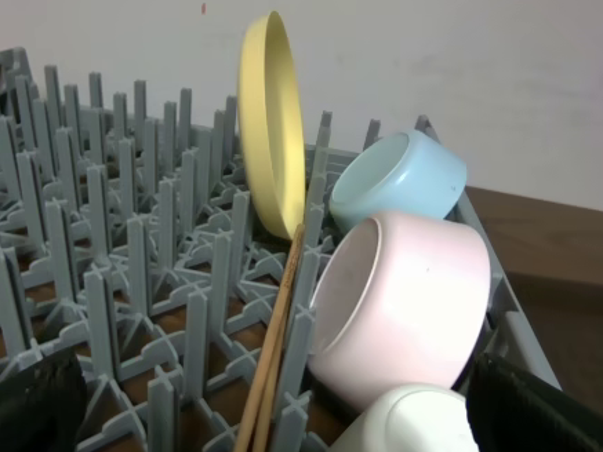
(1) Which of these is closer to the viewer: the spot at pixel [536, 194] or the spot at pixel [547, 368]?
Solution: the spot at pixel [547, 368]
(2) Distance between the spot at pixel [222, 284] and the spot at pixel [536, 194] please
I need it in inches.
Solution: 19.7 inches
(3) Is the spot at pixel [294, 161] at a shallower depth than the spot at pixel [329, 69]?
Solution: yes
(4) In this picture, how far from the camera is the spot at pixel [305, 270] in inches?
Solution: 10.5 inches
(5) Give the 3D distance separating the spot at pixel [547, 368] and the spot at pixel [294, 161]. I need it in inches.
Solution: 11.4 inches
